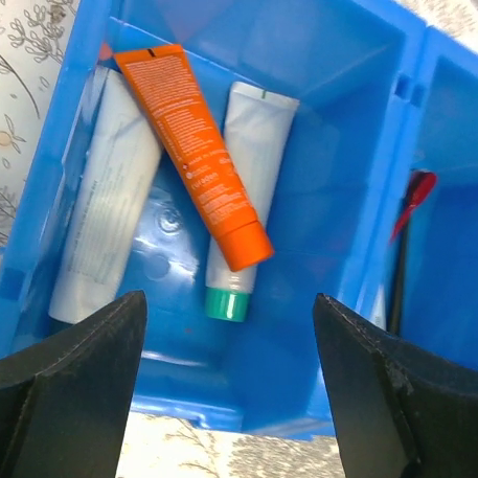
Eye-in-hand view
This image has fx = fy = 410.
How long is the orange tube seen at (159,73) please (mm)? Number only.
Answer: 149
How much is the width of the orange tube seen at (159,73) (mm)? Number only.
Answer: 32
distance from camera to the white tube seen at (123,156) (mm)? Number only.
Answer: 243
